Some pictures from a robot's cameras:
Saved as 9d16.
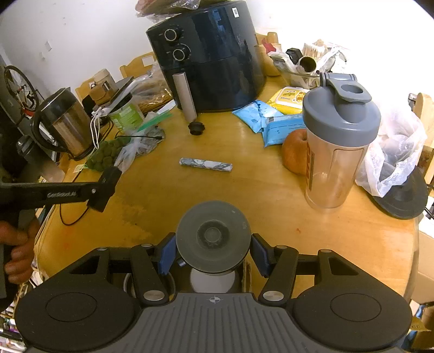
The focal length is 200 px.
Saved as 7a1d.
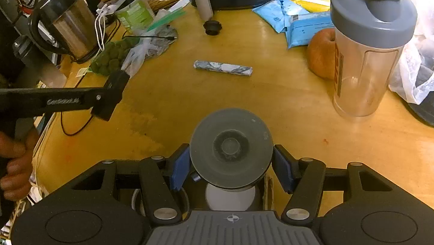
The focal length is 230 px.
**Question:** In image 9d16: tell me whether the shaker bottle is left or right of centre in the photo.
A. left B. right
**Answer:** B

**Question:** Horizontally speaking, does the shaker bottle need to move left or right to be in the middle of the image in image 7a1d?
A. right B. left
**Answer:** B

